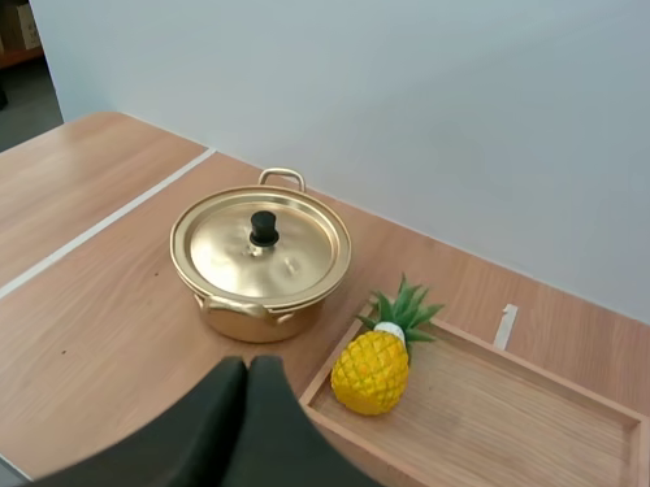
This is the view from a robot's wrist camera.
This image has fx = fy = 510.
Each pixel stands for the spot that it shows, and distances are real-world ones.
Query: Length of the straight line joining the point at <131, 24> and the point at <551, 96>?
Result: about 534 mm
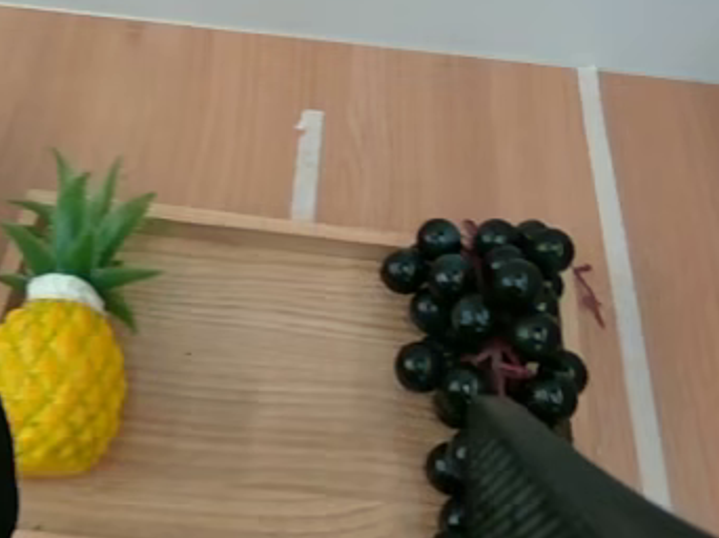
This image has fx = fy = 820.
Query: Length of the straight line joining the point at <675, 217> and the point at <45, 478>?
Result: about 336 mm
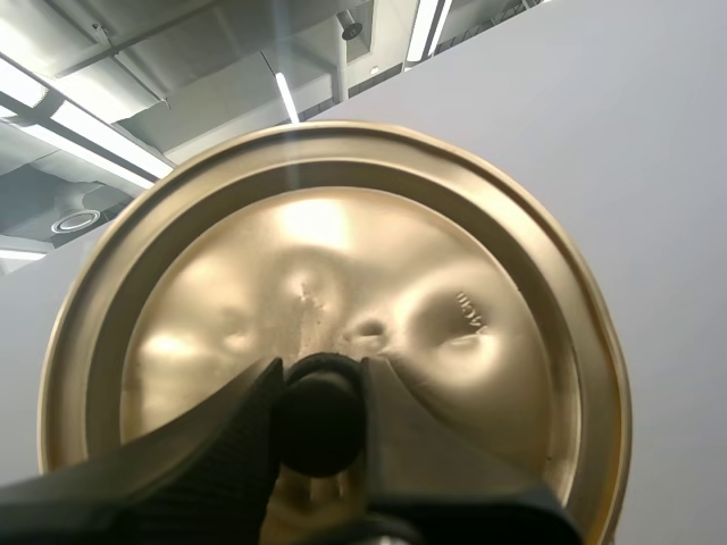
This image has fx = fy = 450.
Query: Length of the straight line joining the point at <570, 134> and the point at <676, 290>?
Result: about 135 mm
